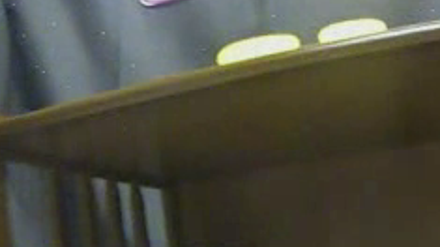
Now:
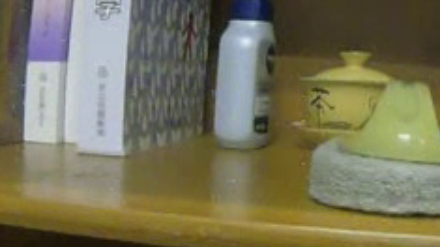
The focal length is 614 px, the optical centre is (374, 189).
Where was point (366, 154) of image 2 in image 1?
out of view
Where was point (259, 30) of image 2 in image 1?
out of view
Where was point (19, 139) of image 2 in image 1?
out of view
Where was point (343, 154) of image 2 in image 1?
out of view
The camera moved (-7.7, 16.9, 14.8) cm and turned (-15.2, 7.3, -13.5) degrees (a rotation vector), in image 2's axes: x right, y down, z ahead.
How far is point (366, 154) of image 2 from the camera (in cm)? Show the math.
Same point in image 1: out of view, so can't triangulate
Depth by eye ≈ 25.5 cm
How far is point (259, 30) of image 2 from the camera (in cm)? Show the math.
Same point in image 1: out of view, so can't triangulate
Depth by eye ≈ 41.3 cm
